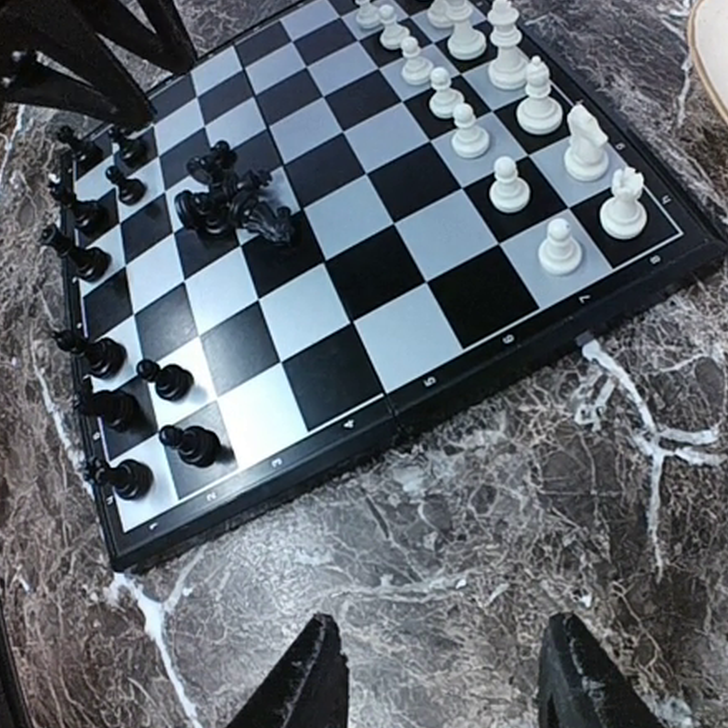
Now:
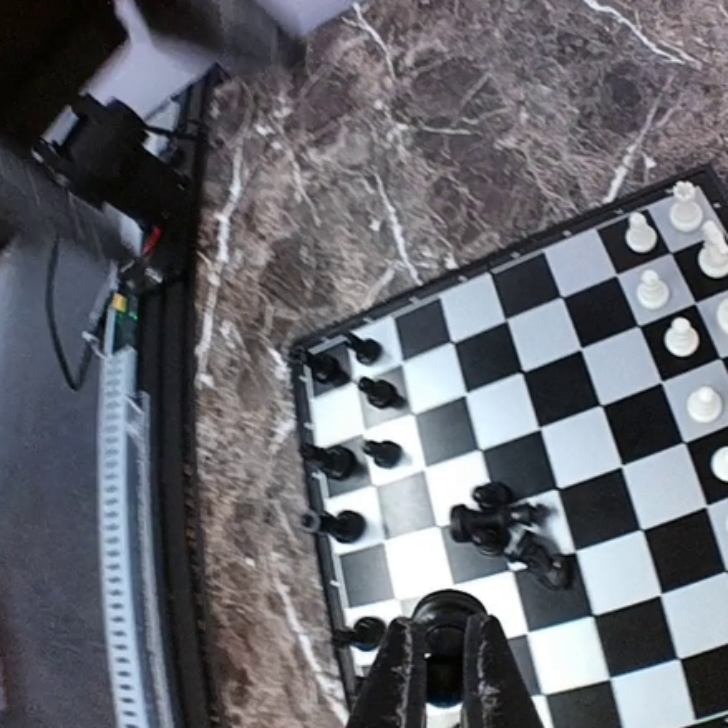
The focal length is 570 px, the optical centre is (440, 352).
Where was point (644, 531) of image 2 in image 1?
[368, 174]
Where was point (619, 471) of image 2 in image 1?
[341, 136]
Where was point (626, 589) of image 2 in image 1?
[356, 227]
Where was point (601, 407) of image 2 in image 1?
[323, 97]
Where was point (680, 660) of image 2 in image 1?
[429, 283]
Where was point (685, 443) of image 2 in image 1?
[402, 102]
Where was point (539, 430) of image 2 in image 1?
[267, 128]
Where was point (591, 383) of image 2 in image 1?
[314, 85]
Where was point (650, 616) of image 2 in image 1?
[386, 245]
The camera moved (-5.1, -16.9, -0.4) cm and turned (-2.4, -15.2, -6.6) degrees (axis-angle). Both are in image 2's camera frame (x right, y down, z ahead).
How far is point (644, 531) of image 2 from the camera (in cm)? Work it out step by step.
In image 1: (368, 174)
Lens distortion: too large to triangulate
Estimated depth ~ 23.9 cm
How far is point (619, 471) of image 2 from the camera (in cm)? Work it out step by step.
In image 1: (341, 136)
Lens distortion: too large to triangulate
Estimated depth ~ 25.3 cm
